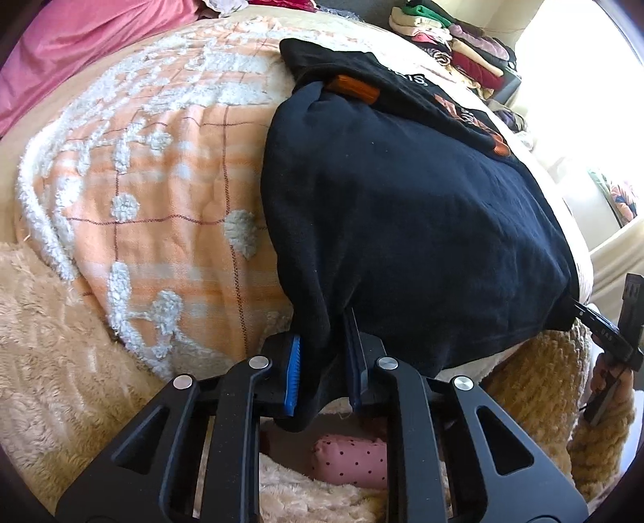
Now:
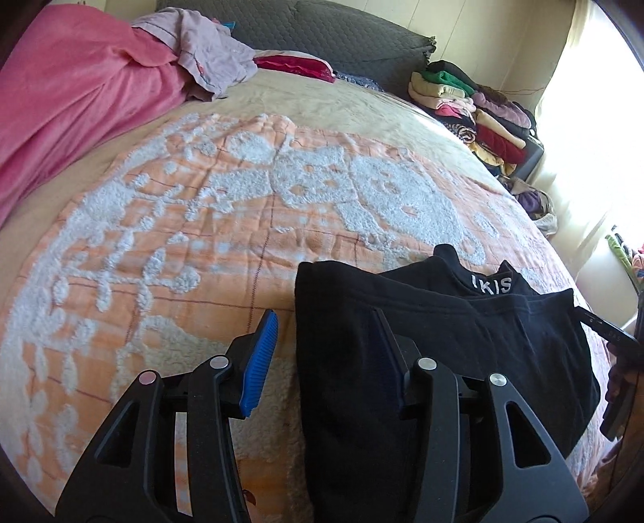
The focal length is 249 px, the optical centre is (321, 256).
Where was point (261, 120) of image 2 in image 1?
[258, 18]
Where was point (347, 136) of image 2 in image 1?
[318, 30]
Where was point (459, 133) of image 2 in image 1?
[434, 56]
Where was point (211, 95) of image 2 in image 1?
[218, 14]
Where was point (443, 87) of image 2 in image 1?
[419, 19]
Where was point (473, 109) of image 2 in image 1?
[449, 38]
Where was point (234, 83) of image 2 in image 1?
[232, 10]
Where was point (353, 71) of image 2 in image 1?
[336, 6]
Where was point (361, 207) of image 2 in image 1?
hidden
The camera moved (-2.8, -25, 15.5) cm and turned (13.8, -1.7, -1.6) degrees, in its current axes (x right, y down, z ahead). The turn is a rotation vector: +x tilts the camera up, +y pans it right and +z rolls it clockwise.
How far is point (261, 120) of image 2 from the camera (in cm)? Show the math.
Same point in image 1: (258, 18)
Lens distortion: too large to triangulate
Depth ≈ 34.2 cm
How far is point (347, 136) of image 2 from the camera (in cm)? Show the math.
Same point in image 1: (318, 30)
Lens distortion: too large to triangulate
Depth ≈ 43.6 cm
